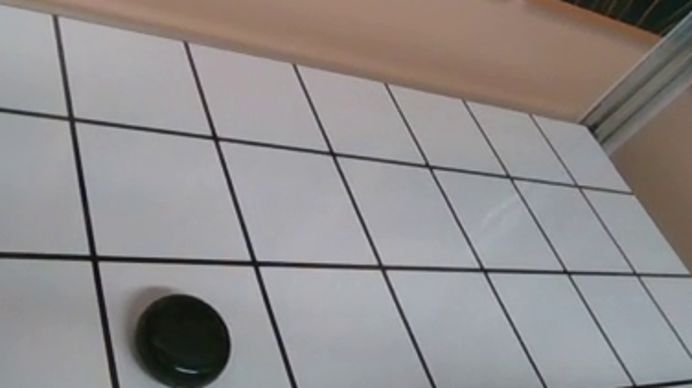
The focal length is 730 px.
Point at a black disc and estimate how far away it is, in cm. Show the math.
Pixel: (184, 342)
Edges: (139, 320), (228, 365)
Size in pixels = √((228 - 139)² + (365 - 320)²) = 100 px
Actual size ≈ 4.9 cm
Depth = focal length × actual size / size in pixels = 730 × 4.9 / 100 = 35.8 cm
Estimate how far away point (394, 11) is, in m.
0.640
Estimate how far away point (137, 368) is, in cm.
35.3
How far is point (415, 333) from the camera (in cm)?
46.0
